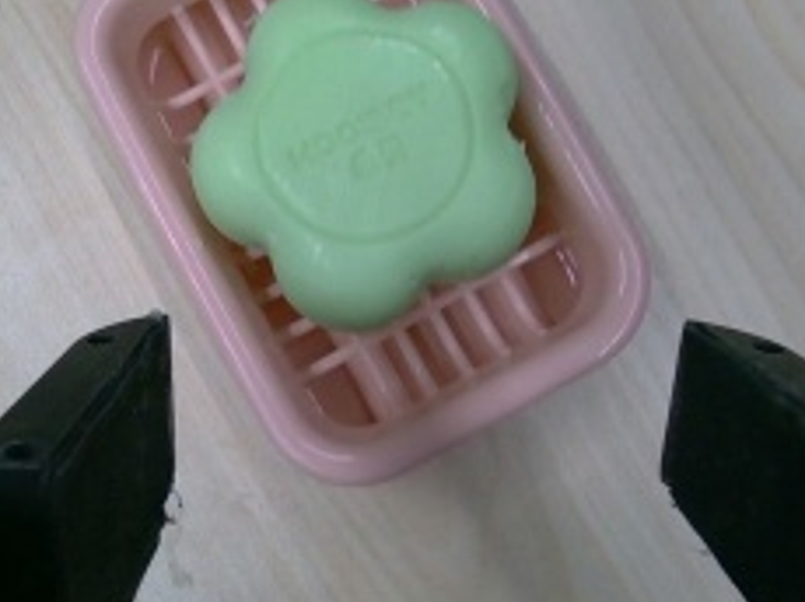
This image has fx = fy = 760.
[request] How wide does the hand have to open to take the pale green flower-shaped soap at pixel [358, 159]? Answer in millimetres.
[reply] 62 millimetres.
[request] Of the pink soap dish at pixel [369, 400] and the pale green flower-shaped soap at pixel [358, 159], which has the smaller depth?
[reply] The pale green flower-shaped soap.
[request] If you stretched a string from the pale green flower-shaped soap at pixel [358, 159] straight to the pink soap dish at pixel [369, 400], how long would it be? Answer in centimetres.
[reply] 5.4 centimetres.
